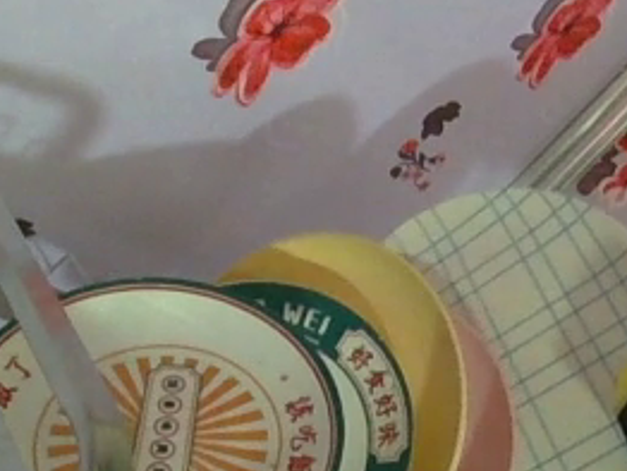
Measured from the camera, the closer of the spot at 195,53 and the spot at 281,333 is the spot at 281,333.
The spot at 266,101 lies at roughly 665mm from the camera.
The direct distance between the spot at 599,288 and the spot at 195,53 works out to 290mm.
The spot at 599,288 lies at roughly 549mm from the camera.
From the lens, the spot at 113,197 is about 643mm away.
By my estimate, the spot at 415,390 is 484mm from the camera.
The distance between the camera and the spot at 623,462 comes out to 515mm.
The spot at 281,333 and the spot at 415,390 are 75mm apart.
